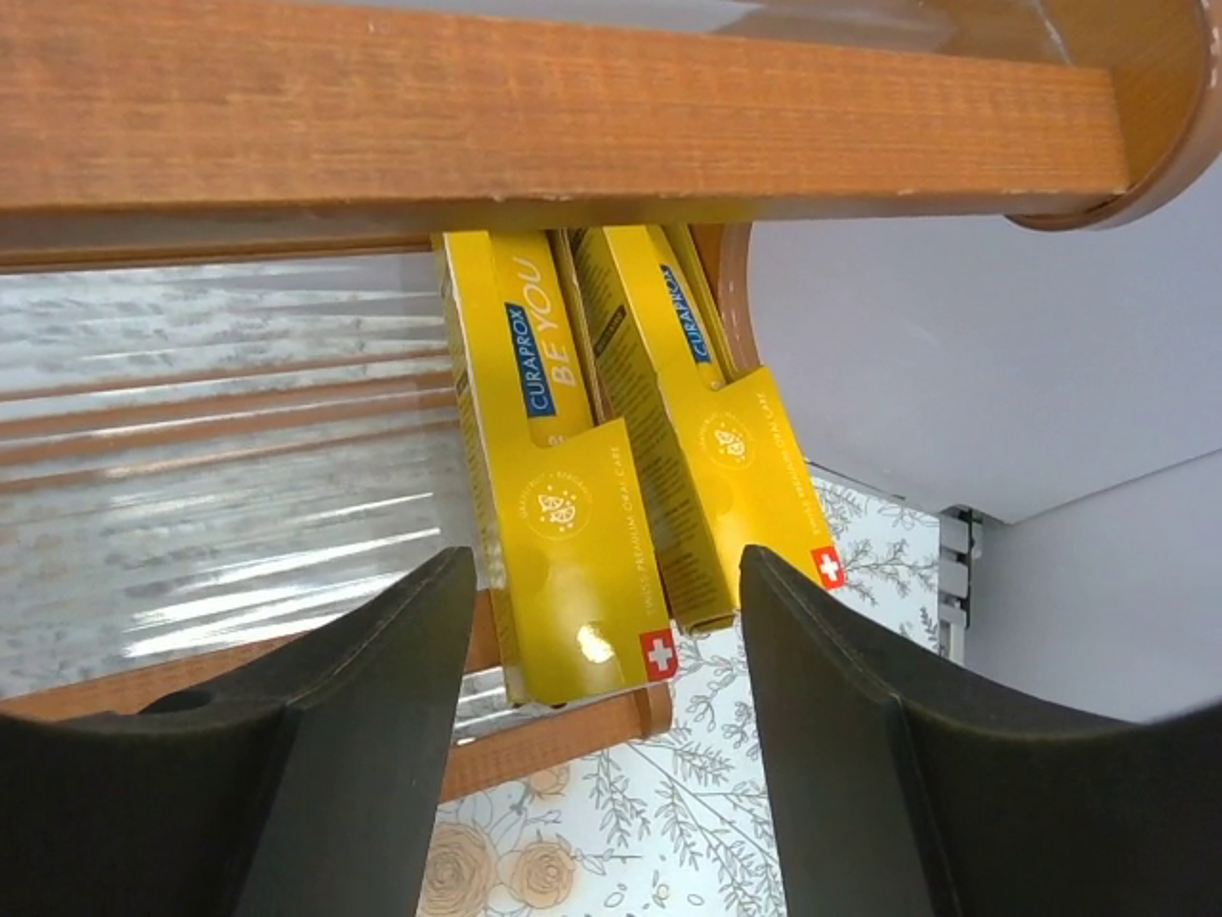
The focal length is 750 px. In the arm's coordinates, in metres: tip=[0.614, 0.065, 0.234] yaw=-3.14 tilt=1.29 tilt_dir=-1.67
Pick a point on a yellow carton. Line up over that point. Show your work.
Yellow carton: pixel (579, 606)
Where the gripper would land: (576, 585)
Offset right in the picture ≈ 0.001 m
Offset up in the picture ≈ -0.005 m
Picture right, in the arm's axes = (cos(yaw), sin(yaw)) = (cos(-3.14), sin(-3.14)) = (-1.000, -0.002)
Picture up, in the arm's axes = (-sin(yaw), cos(yaw)) = (0.002, -1.000)
Move = offset right × picture right + offset up × picture up = 0.001 × (-1.000, -0.002) + (-0.005) × (0.002, -1.000) = (-0.001, 0.005) m
Target = tip + move = (0.614, 0.065) + (-0.001, 0.005) = (0.613, 0.070) m
Length of the move = √((-0.001)² + 0.005²) = 0.005 m
Already lined up (within 0.02 m)? 0.005 < 0.02, so yes
